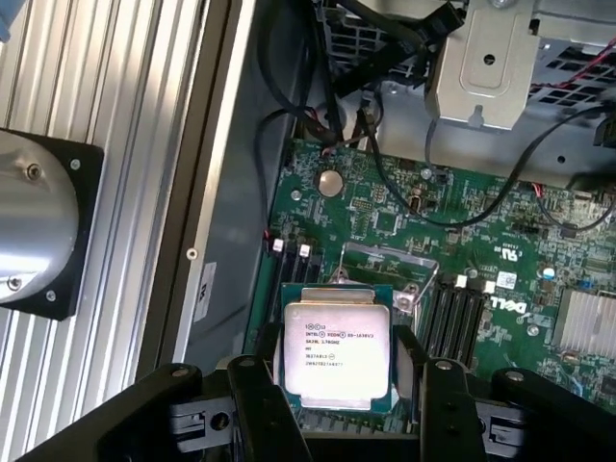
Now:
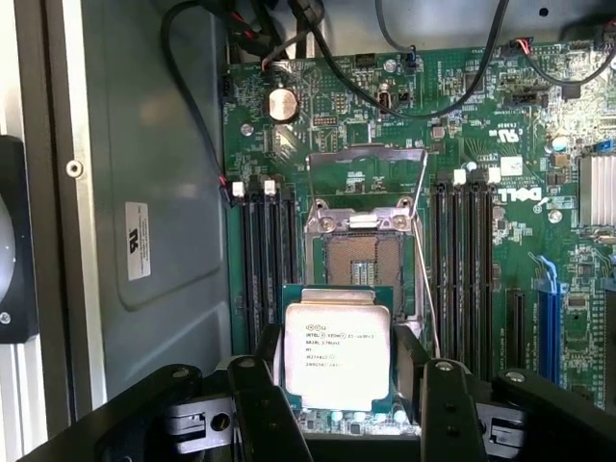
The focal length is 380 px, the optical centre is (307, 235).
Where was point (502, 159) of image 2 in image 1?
[500, 272]
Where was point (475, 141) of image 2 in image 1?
[482, 252]
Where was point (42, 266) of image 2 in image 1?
[153, 314]
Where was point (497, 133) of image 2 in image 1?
[500, 250]
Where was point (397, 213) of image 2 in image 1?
[403, 296]
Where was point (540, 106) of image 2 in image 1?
[540, 237]
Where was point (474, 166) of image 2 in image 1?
[475, 273]
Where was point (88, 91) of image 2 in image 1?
[214, 204]
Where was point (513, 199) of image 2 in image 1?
[501, 307]
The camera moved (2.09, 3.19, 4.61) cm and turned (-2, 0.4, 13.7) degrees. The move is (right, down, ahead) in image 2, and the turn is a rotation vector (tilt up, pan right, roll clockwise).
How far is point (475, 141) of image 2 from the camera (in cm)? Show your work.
Match in image 1: (482, 252)
Lens distortion: small
Without the rotation = (482, 252) rotated by (2, -0.4, -13.7) degrees = (476, 197)
Disparity in y = 197 - 141 = 56 px
Pixels from centre = 197 - 235 = -38 px
Depth = (focal length × move down - pixels from centre × move ahead) / disparity = (380 × 3.19 - (-38) × 4.61) / 56 = (1212.2 - (-175.18)) / 56 = 1387.38 / 56 = 24.8 cm
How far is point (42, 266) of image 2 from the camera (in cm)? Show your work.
Match in image 1: (153, 314)
Lens distortion: small
Without the rotation = (153, 314) rotated by (2, -0.4, -13.7) degrees = (173, 335)
Disparity in x = 173 - 42 = 131 px
Pixels from centre = 173 - 307 = -134 px
Depth = (focal length × move right - pixels from centre × move ahead) / disparity = (380 × 2.09 - (-134) × 4.61) / 131 = (794.2 - (-617.74)) / 131 = 1411.94 / 131 = 10.8 cm
